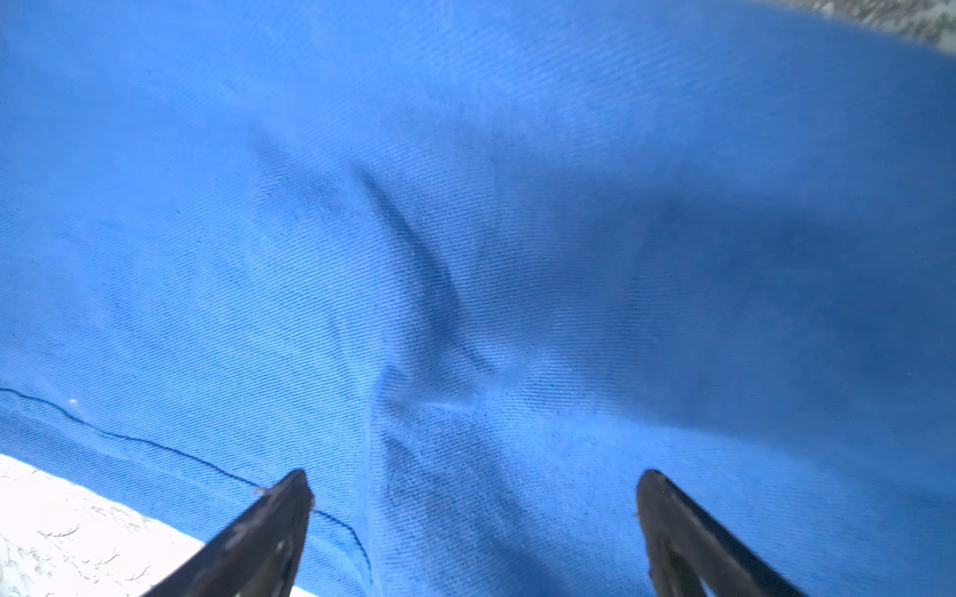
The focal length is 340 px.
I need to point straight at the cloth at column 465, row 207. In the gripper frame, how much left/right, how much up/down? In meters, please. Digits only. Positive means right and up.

[-0.004, 0.062]

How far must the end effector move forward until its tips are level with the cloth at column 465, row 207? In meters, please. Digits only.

0.057

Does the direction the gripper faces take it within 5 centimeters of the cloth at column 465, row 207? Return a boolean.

False

